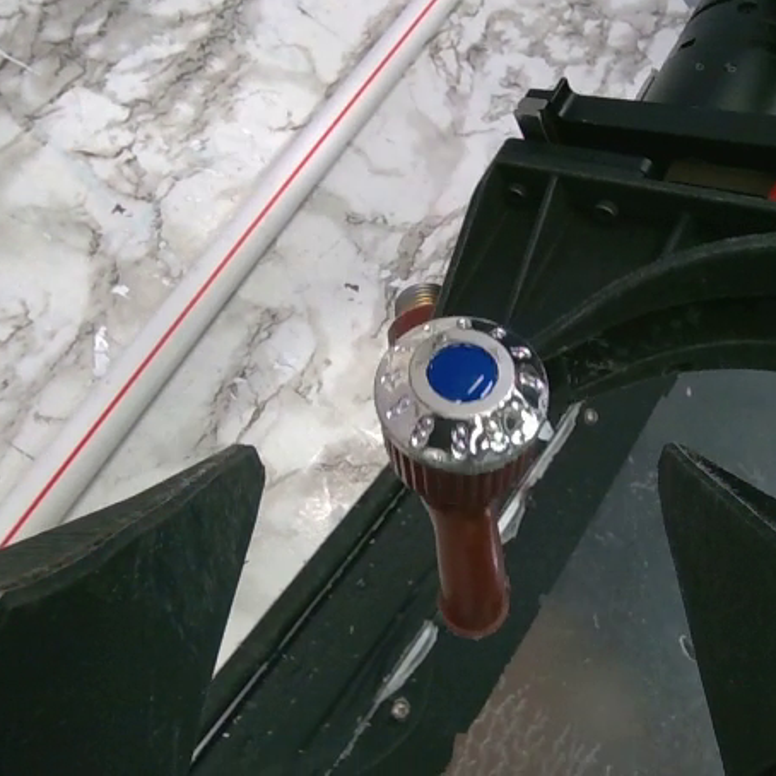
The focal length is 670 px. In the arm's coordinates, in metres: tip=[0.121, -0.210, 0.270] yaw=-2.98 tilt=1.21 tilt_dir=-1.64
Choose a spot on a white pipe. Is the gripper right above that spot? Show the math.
White pipe: at (101, 421)
Where the gripper would land: (459, 458)
Offset right in the image ~ -0.066 m
Offset up in the image ~ 0.041 m
Image right, in the arm's axes = (cos(yaw), sin(yaw)) = (cos(-2.98), sin(-2.98)) = (-0.987, -0.161)
Image up, in the arm's axes = (-sin(yaw), cos(yaw)) = (0.161, -0.987)
Move = offset right * image right + offset up * image up = -0.066 * (-0.987, -0.161) + 0.041 * (0.161, -0.987) = (0.072, -0.030) m
New position = tip + move = (0.121, -0.210) + (0.072, -0.030) = (0.193, -0.240) m
Length of the move = sqrt(0.072**2 + (-0.030)**2) = 0.078 m
Lined up (within 0.02 m)? 0.078 >= 0.02, so no
